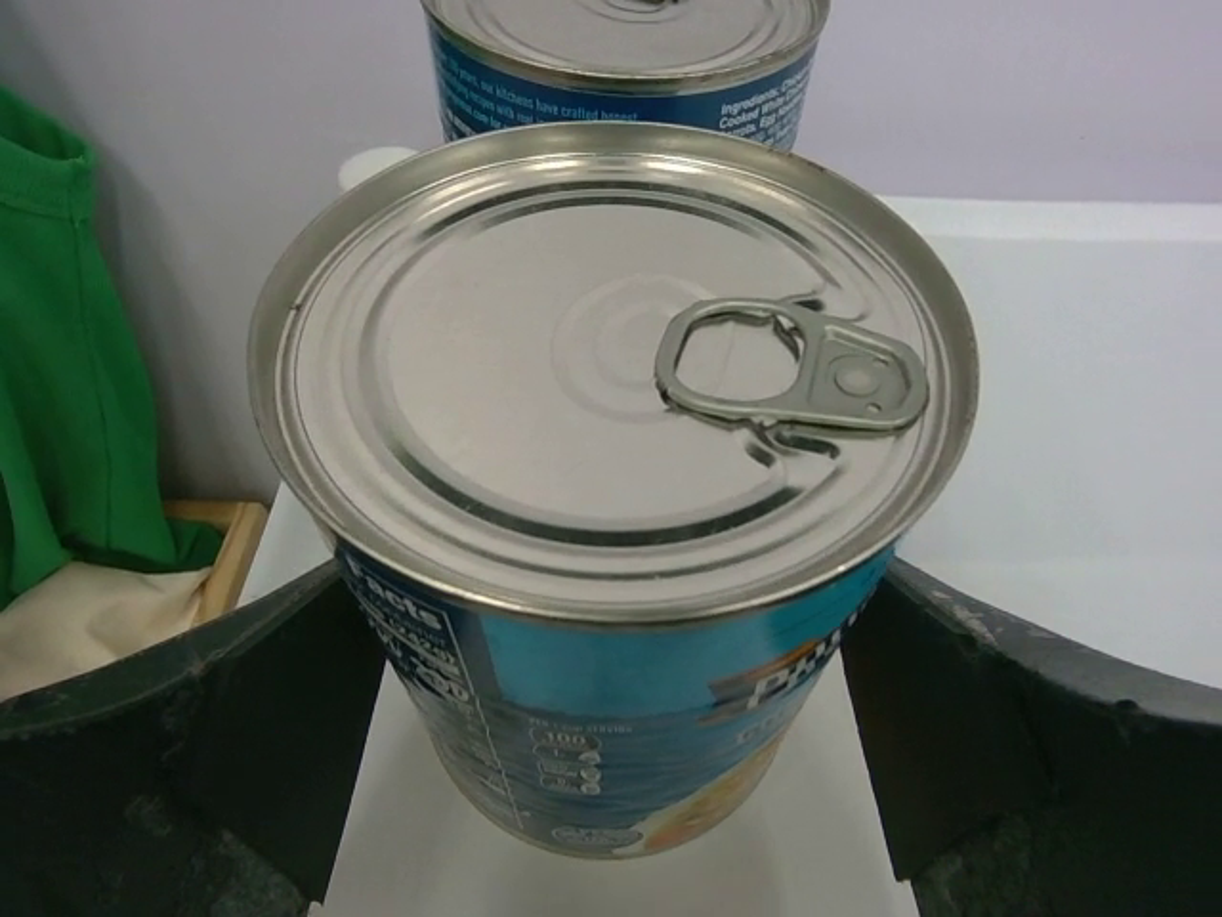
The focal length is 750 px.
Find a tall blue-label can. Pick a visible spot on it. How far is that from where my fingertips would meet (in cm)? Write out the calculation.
Where the fingertips would meet: pixel (610, 553), depth ≈ 14.9 cm
Tall blue-label can: pixel (715, 65), depth ≈ 13.9 cm
Ahead = object depth − fingertip depth = 13.9 − 14.9 = -1.0 cm
Right of the fingertips ≈ 2.0 cm
Down from the fingertips ≈ -9.3 cm
Straight-line distance = √(ahead² + right² + down²) = √((-1.0)² + 2.0² + (-9.3)²) = 9.6 cm
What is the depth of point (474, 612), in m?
0.076
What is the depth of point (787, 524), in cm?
8.1
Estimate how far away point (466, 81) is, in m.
0.145
